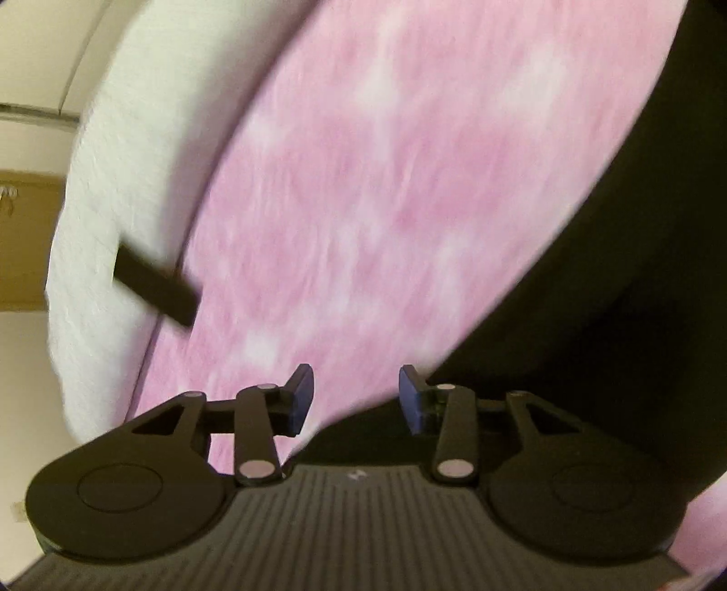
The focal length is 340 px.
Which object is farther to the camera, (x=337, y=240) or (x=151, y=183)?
(x=151, y=183)

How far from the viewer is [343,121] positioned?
0.259 metres

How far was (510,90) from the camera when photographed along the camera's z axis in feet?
0.603

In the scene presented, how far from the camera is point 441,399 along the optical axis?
3.81 inches

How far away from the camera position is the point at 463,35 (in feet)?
0.650

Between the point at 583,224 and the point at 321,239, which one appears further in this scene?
the point at 321,239

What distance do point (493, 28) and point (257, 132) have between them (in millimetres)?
253

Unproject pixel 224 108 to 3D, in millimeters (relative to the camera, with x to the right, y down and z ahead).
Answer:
(-163, -217, 335)

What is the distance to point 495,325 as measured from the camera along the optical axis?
0.185 meters

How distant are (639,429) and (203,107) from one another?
1.587ft

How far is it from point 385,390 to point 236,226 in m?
0.224

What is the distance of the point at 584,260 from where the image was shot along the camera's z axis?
16.0cm

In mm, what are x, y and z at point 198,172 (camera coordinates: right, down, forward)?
(-203, -149, 371)

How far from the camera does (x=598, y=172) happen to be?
156 mm

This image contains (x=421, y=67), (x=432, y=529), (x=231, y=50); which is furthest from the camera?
(x=231, y=50)

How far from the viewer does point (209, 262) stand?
360 mm

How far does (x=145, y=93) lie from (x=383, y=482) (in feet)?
1.485

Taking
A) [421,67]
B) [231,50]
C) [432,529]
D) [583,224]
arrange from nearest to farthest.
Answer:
[432,529]
[583,224]
[421,67]
[231,50]

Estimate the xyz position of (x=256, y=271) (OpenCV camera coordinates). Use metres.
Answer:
(-0.100, -0.020, 0.311)

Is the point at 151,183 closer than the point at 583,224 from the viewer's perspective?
No

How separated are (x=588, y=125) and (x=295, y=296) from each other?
254mm

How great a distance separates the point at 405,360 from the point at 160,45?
44.1 centimetres

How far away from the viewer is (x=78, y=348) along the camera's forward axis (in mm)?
429
